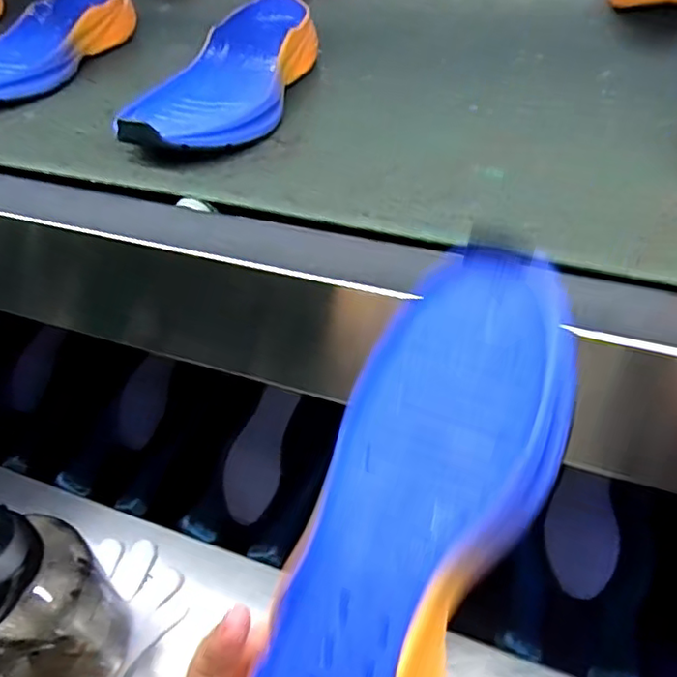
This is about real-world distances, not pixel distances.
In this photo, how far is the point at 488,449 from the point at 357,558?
0.08 m

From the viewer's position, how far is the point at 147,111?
433mm

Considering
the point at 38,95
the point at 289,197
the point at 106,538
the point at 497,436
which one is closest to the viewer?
the point at 497,436

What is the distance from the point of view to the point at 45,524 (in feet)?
1.63

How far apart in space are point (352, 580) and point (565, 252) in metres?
0.20

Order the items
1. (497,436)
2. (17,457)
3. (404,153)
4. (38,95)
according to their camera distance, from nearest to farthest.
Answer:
1. (497,436)
2. (404,153)
3. (38,95)
4. (17,457)

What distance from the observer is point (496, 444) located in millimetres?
241

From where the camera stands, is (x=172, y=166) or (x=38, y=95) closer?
(x=172, y=166)

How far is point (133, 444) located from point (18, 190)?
483mm

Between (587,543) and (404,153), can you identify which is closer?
(404,153)

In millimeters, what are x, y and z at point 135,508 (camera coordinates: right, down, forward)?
(-260, 219, 758)

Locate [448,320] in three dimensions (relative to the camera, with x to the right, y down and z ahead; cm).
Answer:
(4.8, -0.7, 26.7)

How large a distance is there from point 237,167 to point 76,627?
403mm

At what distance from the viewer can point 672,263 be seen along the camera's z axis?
1.044 ft

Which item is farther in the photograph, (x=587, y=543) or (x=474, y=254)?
(x=587, y=543)

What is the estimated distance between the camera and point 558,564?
26.23 inches

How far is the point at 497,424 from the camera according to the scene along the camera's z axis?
0.24m

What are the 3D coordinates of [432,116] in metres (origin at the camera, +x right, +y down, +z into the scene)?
(0.070, -0.164, 0.459)

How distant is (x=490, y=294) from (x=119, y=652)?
514 mm

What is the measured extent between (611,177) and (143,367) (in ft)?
2.18

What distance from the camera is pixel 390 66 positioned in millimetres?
535

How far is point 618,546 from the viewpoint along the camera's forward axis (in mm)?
655

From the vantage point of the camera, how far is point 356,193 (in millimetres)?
381
